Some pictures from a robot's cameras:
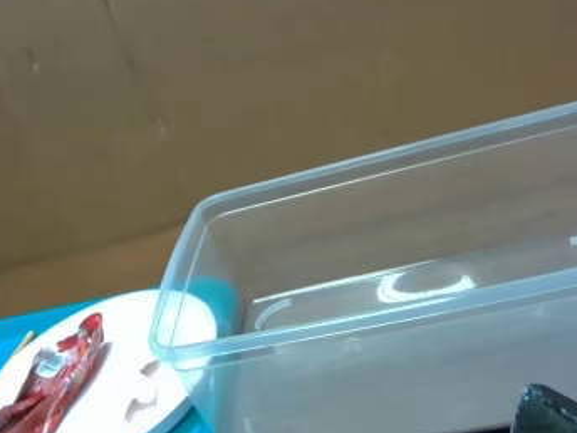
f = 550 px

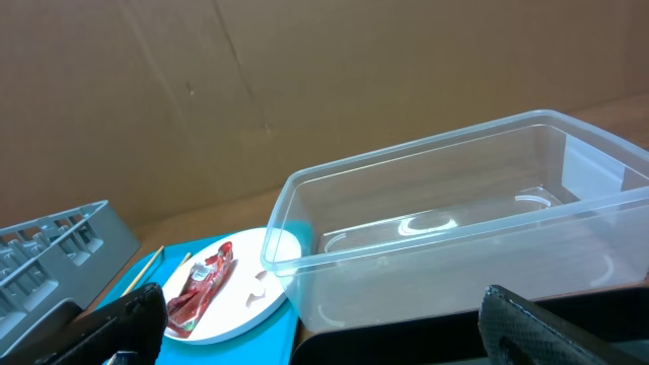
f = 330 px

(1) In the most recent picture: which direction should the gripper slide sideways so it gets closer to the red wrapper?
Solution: left
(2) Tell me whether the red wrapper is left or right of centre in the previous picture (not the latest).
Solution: left
